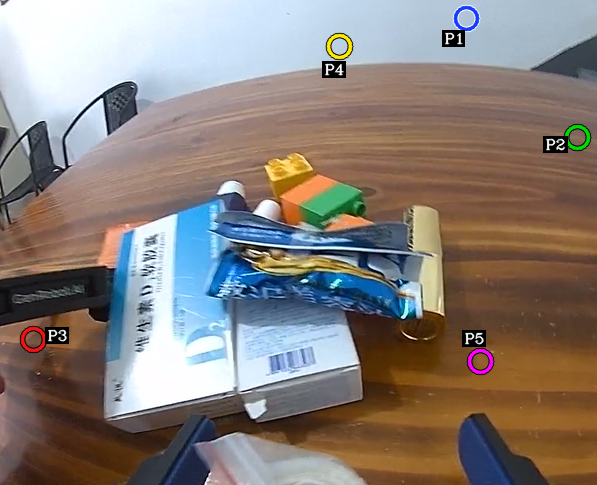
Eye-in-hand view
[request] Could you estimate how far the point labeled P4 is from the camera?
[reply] about 172.9 centimeters
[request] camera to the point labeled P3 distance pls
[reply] about 22.3 centimeters
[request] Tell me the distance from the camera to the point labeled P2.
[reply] about 31.8 centimeters
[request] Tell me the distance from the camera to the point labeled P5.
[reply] about 14.3 centimeters
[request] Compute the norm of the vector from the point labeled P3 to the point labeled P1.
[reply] about 195.3 centimeters
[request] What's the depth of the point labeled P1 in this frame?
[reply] about 145.2 centimeters
